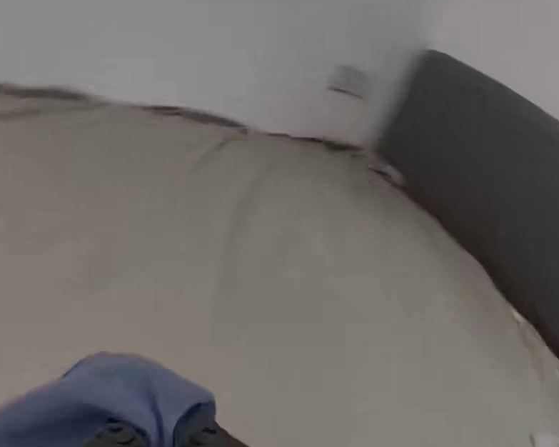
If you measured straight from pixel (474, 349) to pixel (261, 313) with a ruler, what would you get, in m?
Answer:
0.525
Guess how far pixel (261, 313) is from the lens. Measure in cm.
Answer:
63.8
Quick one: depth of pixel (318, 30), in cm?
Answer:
123.7
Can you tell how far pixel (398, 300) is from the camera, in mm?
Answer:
853
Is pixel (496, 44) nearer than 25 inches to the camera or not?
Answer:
no
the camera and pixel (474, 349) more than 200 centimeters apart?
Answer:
no
